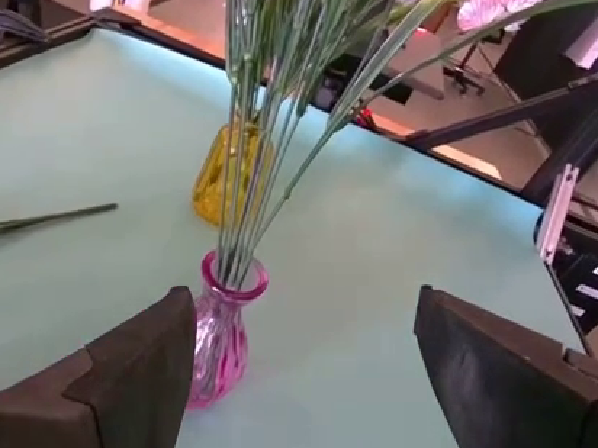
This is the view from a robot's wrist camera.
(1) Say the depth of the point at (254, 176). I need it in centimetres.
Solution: roughly 22.6cm
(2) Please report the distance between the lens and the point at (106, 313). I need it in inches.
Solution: roughly 13.1in
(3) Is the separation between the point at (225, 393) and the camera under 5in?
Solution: no
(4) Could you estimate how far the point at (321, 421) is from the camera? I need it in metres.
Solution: roughly 0.336m
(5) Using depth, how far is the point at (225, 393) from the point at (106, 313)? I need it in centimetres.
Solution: roughly 11.0cm
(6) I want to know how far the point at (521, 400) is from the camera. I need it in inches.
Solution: roughly 2.8in
